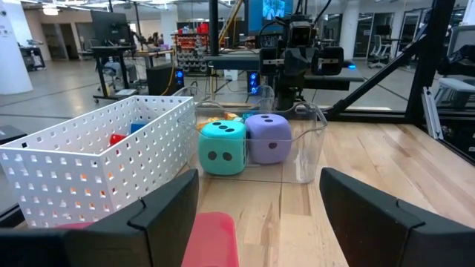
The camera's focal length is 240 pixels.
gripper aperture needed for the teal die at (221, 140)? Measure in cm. About 8.2 centimeters.
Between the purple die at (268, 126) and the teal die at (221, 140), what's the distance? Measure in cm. About 9.8 centimeters.
